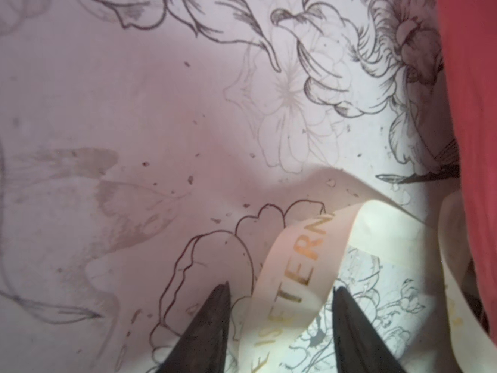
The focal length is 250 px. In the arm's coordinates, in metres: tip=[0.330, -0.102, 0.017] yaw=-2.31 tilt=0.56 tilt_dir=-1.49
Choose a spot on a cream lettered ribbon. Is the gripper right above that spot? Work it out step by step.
Cream lettered ribbon: at (406, 247)
Going straight down, the gripper lands at: (277, 303)
Error right in the image: about 0.080 m
Error up in the image: about 0.003 m
Image right, in the arm's axes = (cos(yaw), sin(yaw)) = (cos(-2.31), sin(-2.31)) = (-0.674, -0.739)
Image up, in the arm's axes = (-sin(yaw), cos(yaw)) = (0.739, -0.674)
Move = error right * image right + error up * image up = 0.080 * (-0.674, -0.739) + 0.003 * (0.739, -0.674) = (-0.052, -0.061) m
Target = tip + move = (0.330, -0.102) + (-0.052, -0.061) = (0.278, -0.163) m
Length of the move = sqrt((-0.052)^2 + (-0.061)^2) = 0.080 m
Lined up (within 0.02 m)? 0.080 >= 0.02, so no
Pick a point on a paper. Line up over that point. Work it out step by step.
Paper: at (180, 98)
Going straight down, the gripper lands at: (277, 303)
Error right in the image: about -0.032 m
Error up in the image: about 0.069 m
Image right, in the arm's axes = (cos(yaw), sin(yaw)) = (cos(-2.31), sin(-2.31)) = (-0.674, -0.739)
Image up, in the arm's axes = (-sin(yaw), cos(yaw)) = (0.739, -0.674)
Move = error right * image right + error up * image up = -0.032 * (-0.674, -0.739) + 0.069 * (0.739, -0.674) = (0.073, -0.023) m
Target = tip + move = (0.330, -0.102) + (0.073, -0.023) = (0.403, -0.125) m
Length of the move = sqrt(0.073^2 + (-0.023)^2) = 0.077 m
Already lined up (within 0.02 m)? 0.077 >= 0.02, so no
